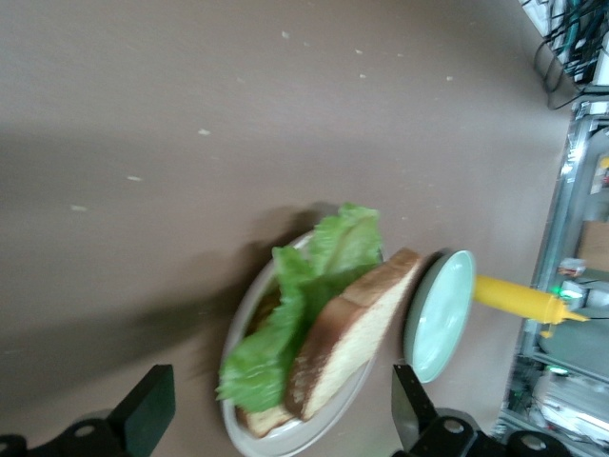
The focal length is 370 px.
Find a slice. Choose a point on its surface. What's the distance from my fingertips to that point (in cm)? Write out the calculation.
Where the fingertips would meet: pixel (284, 372), depth ≈ 16.4 cm
Slice: pixel (345, 335), depth ≈ 22.3 cm
Ahead = object depth - fingertip depth = 22.3 - 16.4 = 5.9 cm
Right of the fingertips ≈ 3.3 cm
Down from the fingertips ≈ 0.0 cm
Straight-line distance = √(ahead² + right² + down²) = √(5.9² + 3.3² + 0.0²) = 6.8 cm
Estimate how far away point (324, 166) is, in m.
0.30
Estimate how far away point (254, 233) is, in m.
0.26
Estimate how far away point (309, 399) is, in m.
0.23
